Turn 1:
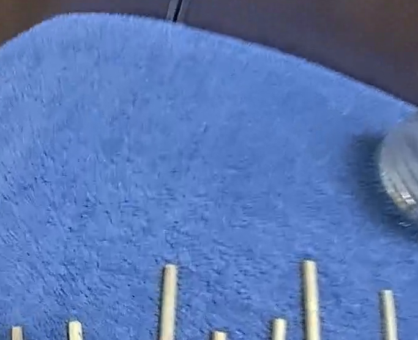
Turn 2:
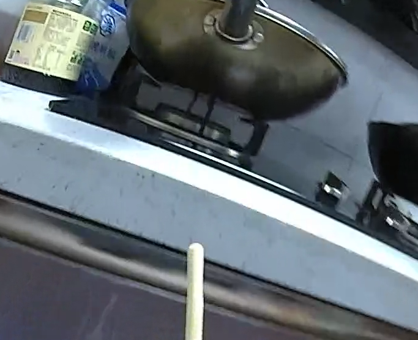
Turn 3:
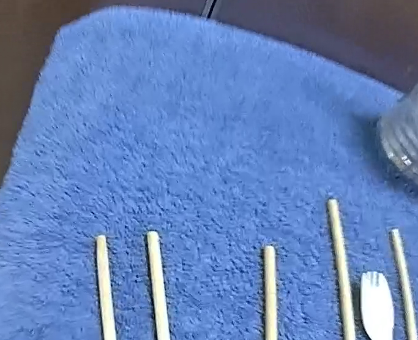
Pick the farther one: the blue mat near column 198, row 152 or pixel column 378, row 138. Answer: Pixel column 378, row 138
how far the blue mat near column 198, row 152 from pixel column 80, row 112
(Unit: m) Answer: 0.078 m
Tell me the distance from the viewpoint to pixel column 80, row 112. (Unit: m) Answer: 0.224 m
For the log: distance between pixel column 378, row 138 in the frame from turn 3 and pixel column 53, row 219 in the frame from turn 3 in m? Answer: 0.258 m
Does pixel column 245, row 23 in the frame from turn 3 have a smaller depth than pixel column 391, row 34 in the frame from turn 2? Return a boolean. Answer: True
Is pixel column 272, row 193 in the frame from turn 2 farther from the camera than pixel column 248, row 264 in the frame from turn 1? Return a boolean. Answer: True
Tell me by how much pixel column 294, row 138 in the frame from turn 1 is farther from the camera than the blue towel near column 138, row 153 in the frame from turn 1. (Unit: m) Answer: 0.039 m
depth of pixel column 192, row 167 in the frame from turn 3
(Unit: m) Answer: 0.224 m
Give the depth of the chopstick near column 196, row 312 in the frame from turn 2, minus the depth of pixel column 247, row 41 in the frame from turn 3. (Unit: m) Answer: -0.203 m
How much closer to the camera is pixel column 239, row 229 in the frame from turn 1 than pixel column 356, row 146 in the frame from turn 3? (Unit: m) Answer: 0.094 m
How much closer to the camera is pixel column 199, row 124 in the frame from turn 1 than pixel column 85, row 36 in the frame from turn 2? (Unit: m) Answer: 0.213 m
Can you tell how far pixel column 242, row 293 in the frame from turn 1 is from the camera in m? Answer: 0.175 m
